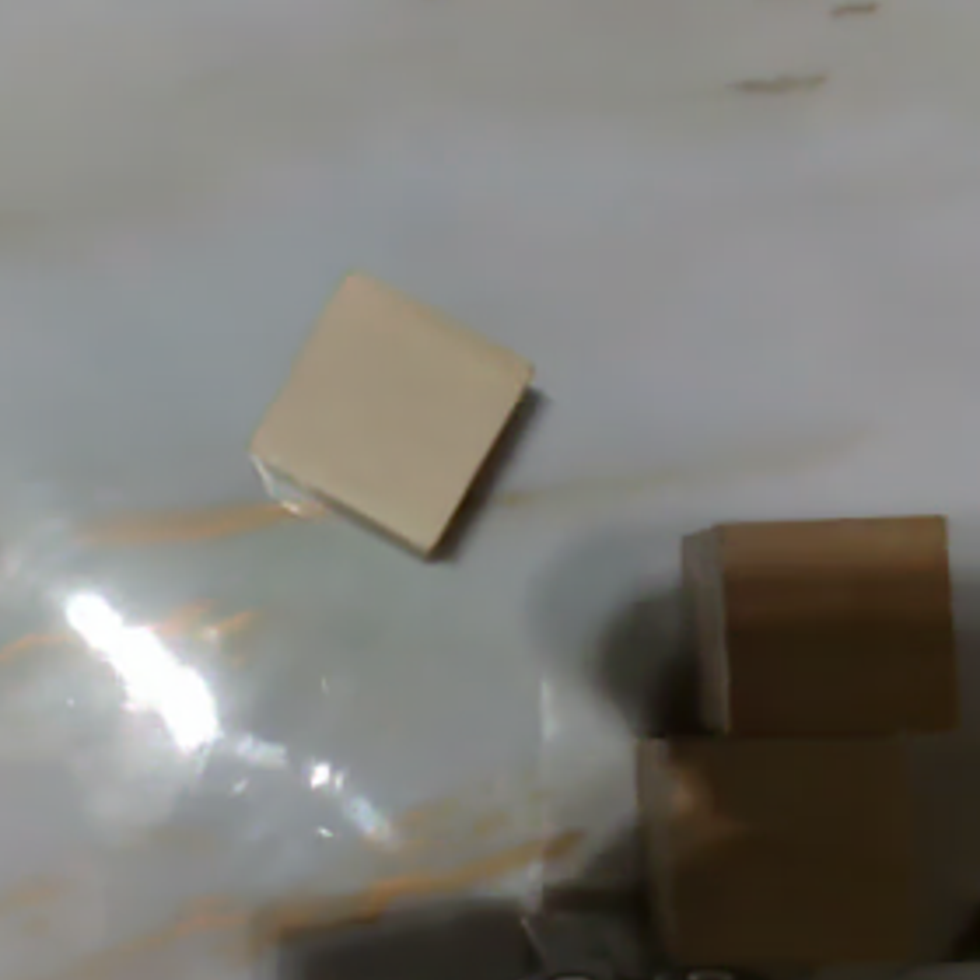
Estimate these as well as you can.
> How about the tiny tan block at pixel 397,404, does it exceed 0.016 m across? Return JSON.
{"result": true}
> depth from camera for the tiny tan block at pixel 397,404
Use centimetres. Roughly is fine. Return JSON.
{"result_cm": 22}
